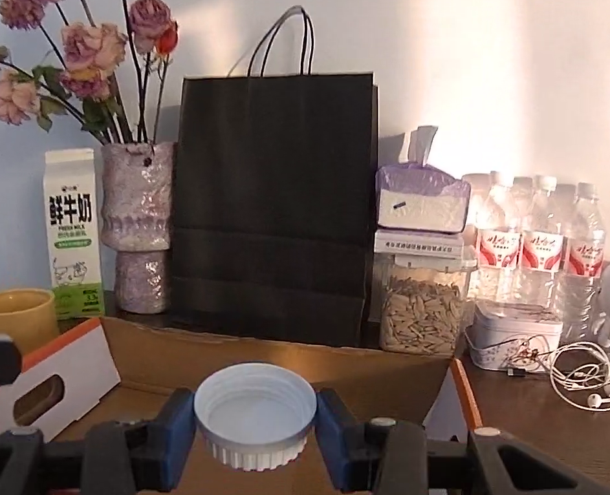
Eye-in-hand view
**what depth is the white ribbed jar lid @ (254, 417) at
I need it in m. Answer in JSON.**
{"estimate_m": 0.133}

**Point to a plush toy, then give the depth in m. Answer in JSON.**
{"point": null, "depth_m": null}

